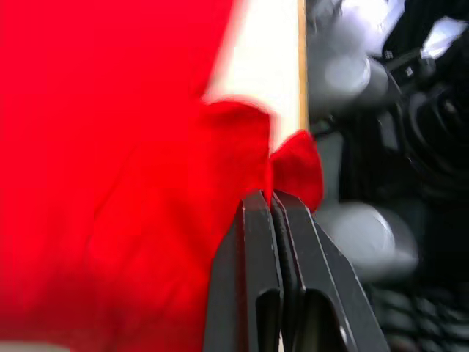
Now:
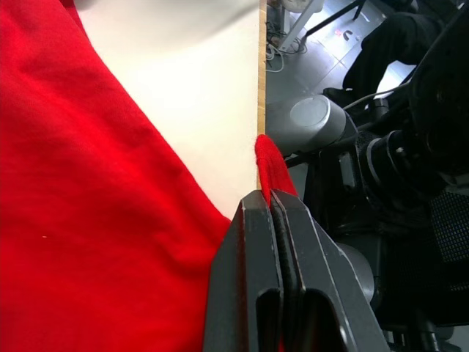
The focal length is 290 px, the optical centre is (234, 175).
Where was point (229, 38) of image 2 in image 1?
out of view
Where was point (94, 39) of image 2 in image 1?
out of view
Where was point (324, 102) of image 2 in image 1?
[365, 57]
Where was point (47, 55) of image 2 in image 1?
out of view
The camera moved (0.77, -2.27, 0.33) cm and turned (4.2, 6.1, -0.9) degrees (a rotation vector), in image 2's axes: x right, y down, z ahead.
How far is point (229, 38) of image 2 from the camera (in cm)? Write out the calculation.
Same point in image 1: out of view, so can't triangulate
Depth ≈ 15.2 cm
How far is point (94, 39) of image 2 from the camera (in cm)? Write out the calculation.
Same point in image 1: out of view, so can't triangulate
Depth ≈ 13.4 cm
